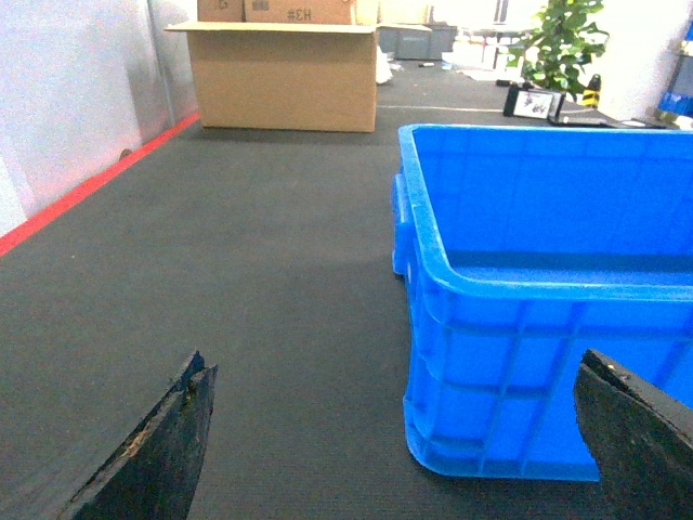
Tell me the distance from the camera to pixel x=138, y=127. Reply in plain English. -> In this image, the depth of pixel x=138, y=127 is roughly 975 mm.
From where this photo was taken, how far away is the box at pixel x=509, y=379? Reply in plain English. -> From where the picture was taken, the box at pixel x=509, y=379 is about 254 mm away.
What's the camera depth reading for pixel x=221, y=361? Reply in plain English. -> As far as I can tell, pixel x=221, y=361 is 405 mm from the camera.
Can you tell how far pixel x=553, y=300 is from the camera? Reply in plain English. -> The distance from the camera to pixel x=553, y=300 is 219 mm.
